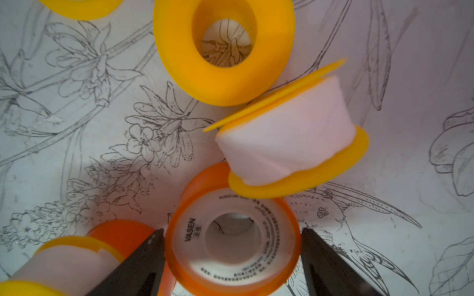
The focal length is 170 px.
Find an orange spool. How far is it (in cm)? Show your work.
Position in the image: (269, 243)
Opposite edges: (177, 208), (289, 277)
Size in pixels = √((289 − 177)² + (277 − 208)²) = 132 px
Real size ≈ 6.7 cm
Depth = focal length × real size / size in pixels = 170 × 6.7 / 132 = 8.6 cm
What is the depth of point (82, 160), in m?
0.103
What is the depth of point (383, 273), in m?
0.123
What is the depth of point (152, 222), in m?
0.113
